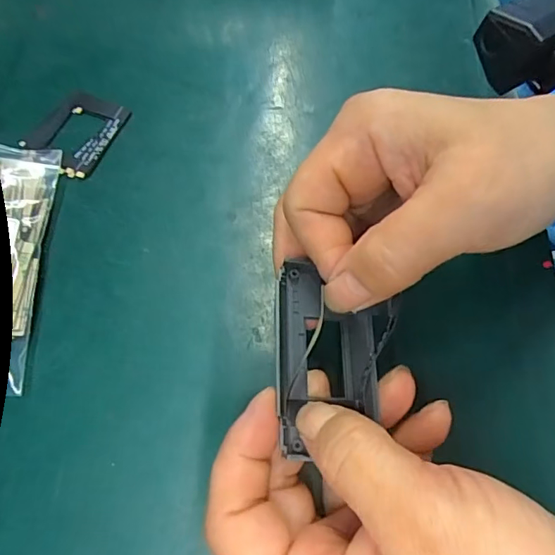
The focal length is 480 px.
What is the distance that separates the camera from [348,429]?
14.6cm

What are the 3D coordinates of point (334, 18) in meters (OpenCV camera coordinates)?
(0.039, -0.180, 0.333)

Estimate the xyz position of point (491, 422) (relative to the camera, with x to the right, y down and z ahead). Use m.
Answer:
(0.095, 0.065, 0.214)

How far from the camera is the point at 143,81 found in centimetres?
31.2

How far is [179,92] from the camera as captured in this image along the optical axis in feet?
0.99

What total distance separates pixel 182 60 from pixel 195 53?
10mm

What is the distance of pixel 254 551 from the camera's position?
5.42 inches

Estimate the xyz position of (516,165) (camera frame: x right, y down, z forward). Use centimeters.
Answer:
(7.4, -3.5, 14.9)

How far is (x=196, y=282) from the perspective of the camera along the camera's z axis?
0.24 metres

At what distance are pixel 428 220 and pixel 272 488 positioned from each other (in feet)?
0.34

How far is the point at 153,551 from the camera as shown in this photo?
0.19 m

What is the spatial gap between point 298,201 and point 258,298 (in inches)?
3.03

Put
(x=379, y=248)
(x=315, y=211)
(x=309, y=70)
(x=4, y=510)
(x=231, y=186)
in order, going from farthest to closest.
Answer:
(x=309, y=70)
(x=231, y=186)
(x=4, y=510)
(x=315, y=211)
(x=379, y=248)

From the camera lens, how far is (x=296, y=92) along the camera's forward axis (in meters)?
0.30

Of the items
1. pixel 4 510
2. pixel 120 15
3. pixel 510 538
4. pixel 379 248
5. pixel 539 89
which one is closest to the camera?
pixel 510 538

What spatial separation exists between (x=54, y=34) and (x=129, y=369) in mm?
249

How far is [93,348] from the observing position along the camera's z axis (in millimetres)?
229

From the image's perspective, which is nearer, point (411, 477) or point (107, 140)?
point (411, 477)

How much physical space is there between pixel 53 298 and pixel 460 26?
1.015 ft

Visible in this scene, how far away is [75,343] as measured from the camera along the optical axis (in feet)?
0.75

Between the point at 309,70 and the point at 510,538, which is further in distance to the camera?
the point at 309,70

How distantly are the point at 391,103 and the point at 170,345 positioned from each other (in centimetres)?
14.5

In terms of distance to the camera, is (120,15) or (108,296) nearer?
(108,296)
